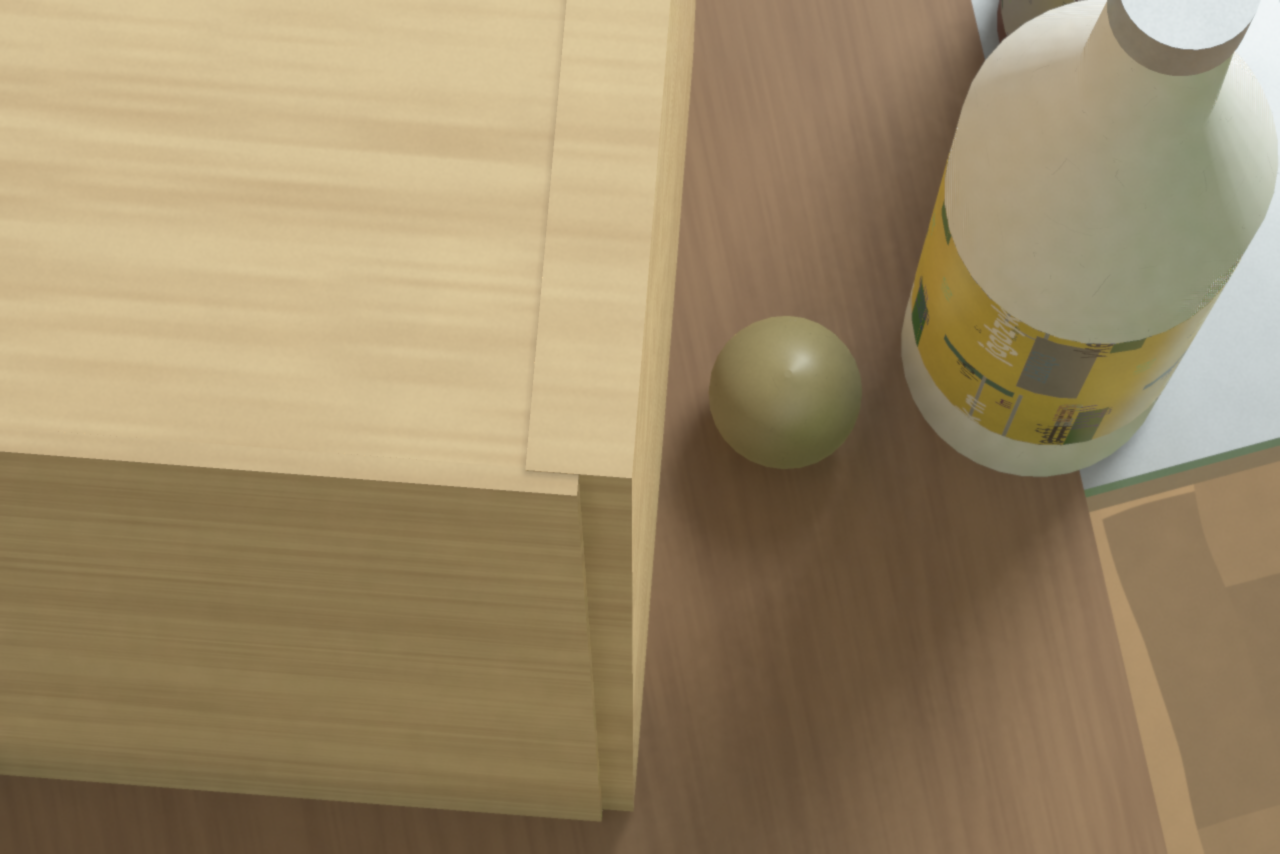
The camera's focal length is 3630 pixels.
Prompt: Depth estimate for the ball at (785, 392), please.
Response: 99.1 cm

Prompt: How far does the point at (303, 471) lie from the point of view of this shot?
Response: 59.0 cm

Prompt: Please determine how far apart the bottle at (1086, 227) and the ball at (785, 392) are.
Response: 17.8 cm

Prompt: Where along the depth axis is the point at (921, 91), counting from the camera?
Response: 105.6 cm

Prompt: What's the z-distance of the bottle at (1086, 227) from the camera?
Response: 82.9 cm

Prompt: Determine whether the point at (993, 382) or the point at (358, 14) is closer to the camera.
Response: the point at (358, 14)

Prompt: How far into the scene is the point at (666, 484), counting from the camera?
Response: 102.9 cm

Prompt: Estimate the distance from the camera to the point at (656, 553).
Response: 102.4 cm

